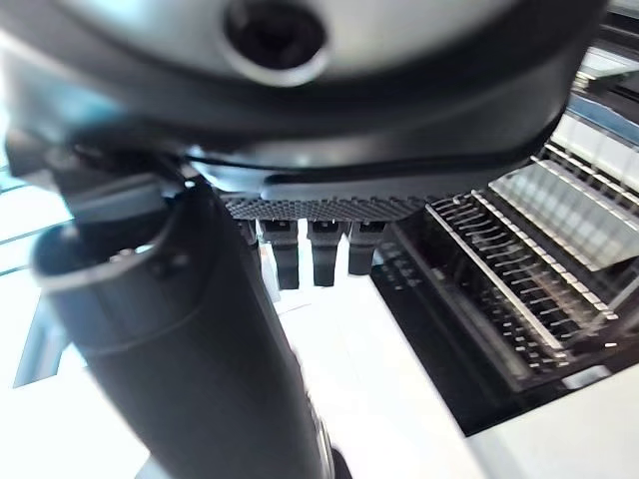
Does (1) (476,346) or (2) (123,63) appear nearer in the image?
(2) (123,63)

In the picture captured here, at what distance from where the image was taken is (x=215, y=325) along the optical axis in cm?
5.7

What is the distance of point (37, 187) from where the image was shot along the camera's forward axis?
0.160 ft

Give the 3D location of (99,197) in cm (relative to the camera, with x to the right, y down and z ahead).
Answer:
(-3.5, -0.9, 4.9)

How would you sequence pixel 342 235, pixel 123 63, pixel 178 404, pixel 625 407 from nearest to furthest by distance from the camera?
pixel 123 63 < pixel 178 404 < pixel 342 235 < pixel 625 407

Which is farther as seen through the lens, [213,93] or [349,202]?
[349,202]

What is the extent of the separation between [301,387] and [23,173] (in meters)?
0.073

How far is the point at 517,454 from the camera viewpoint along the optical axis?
31.0 centimetres

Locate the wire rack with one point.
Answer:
(519, 289)

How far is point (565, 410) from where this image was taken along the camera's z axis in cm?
34.4

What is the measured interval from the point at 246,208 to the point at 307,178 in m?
0.026

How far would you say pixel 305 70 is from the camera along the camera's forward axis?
0.042 metres

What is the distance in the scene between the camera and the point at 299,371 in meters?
0.082

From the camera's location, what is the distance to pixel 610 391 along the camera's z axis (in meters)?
0.351

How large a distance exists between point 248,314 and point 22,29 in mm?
53

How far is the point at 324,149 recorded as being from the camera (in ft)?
0.171

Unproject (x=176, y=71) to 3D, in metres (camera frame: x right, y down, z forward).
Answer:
(-0.019, -0.024, 0.041)
